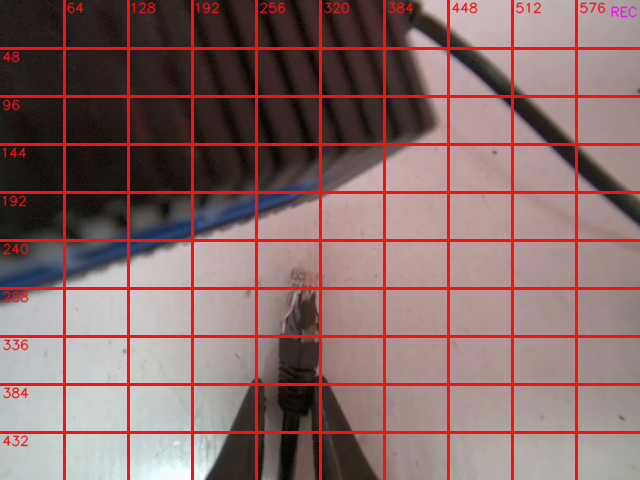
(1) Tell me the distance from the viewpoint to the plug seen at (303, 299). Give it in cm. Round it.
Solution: 10
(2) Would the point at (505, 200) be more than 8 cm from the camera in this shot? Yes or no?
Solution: Yes
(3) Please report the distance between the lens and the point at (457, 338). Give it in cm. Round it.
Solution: 10
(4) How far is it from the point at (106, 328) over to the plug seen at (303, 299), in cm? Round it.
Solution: 8
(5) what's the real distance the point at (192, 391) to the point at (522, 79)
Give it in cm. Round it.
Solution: 17
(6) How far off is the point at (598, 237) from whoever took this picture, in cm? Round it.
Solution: 11
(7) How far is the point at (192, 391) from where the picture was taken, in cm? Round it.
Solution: 10
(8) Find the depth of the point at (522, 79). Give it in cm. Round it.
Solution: 11
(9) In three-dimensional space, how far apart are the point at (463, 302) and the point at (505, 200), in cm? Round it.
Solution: 4
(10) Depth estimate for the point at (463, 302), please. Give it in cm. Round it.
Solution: 10
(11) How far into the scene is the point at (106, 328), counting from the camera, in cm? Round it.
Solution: 10
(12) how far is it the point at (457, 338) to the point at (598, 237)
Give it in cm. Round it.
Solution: 6
